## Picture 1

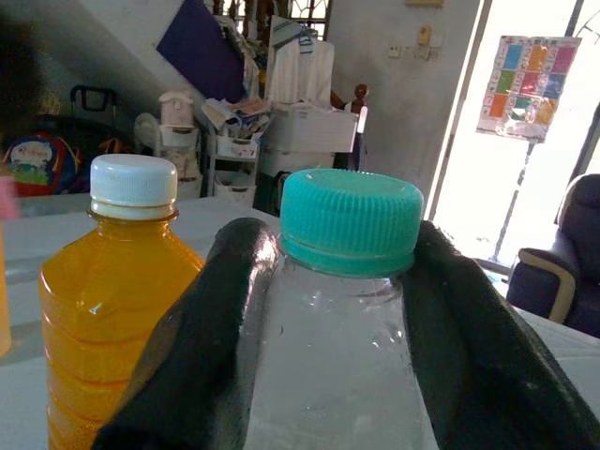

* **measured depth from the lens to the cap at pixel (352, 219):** 7.0 centimeters.
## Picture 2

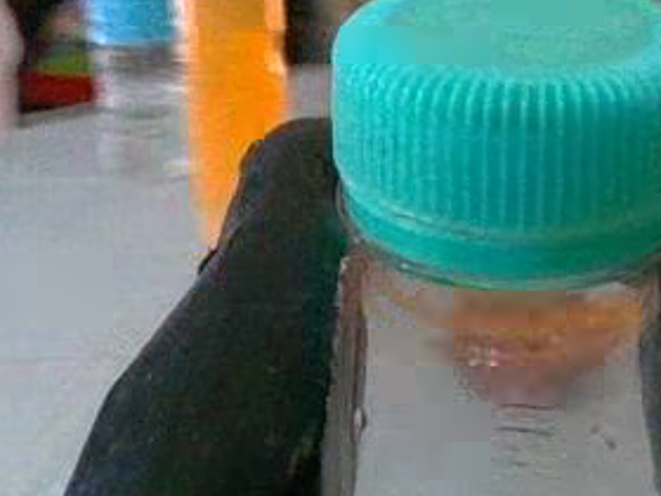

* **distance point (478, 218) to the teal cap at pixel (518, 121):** 0.8 centimeters.
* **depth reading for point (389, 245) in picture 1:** 7.2 centimeters.
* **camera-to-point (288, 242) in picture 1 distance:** 7.8 centimeters.
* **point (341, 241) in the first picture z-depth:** 7.1 centimeters.
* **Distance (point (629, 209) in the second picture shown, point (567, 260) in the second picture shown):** 0.6 centimeters.
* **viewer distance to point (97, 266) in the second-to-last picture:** 13.5 centimeters.
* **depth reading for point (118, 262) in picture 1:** 13.5 centimeters.
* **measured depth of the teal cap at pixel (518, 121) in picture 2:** 6.3 centimeters.
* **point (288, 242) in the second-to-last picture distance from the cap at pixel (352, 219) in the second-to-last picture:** 1.6 centimeters.
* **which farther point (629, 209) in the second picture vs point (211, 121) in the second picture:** Point (211, 121) in the second picture.
